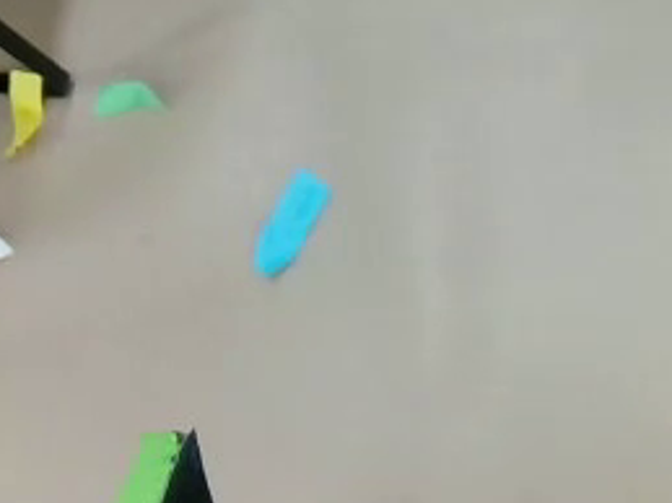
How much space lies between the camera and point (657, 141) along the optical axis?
0.41 meters

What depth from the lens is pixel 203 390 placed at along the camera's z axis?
43.1 centimetres

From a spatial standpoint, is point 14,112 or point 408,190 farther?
point 14,112

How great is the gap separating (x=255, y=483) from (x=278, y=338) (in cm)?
6.7

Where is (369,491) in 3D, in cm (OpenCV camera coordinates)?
(1.4, 10.7, 41.2)

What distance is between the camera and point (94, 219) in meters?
0.45

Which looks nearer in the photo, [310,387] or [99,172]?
[310,387]

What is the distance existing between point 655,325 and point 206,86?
0.785 ft

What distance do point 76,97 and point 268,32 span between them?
104 millimetres

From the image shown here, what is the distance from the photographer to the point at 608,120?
41.7cm

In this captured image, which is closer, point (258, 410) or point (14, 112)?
point (258, 410)

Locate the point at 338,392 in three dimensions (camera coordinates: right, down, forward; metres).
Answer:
(0.001, 0.064, 0.420)

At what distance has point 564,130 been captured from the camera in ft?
1.38

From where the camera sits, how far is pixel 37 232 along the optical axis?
45.6 centimetres

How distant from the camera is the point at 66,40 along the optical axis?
469 millimetres

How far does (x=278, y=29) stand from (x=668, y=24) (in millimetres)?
188

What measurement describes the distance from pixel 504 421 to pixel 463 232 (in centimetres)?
8.7

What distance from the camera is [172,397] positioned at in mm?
433

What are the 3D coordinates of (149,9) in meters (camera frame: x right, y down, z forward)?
(-0.096, -0.122, 0.463)

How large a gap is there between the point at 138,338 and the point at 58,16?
17.5 centimetres

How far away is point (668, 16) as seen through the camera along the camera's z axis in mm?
418
